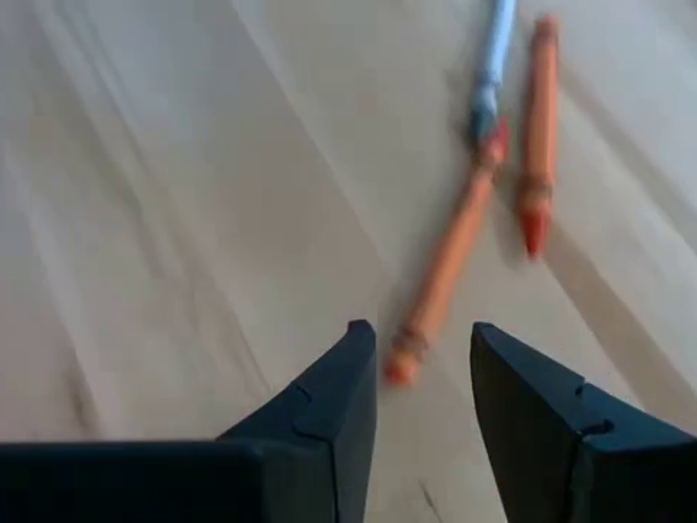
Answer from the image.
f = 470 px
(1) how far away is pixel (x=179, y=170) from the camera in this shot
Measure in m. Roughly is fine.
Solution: 0.16
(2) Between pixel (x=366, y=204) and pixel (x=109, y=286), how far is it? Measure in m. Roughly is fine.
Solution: 0.08
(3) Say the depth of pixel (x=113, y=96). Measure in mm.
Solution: 168
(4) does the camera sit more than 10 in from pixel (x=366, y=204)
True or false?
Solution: false
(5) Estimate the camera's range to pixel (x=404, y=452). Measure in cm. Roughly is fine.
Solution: 13
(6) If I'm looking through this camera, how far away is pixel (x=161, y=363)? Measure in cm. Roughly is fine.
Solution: 14
